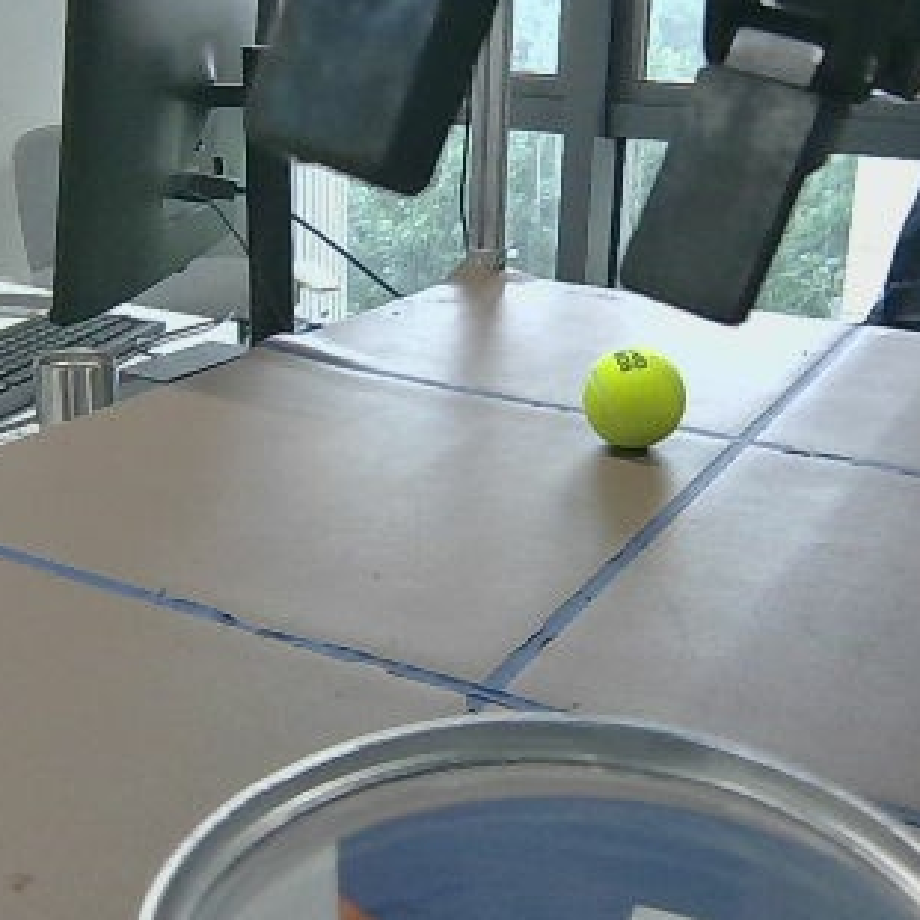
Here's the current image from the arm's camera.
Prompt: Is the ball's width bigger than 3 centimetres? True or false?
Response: true

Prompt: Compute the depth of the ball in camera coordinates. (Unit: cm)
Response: The camera is 88 centimetres from the ball.

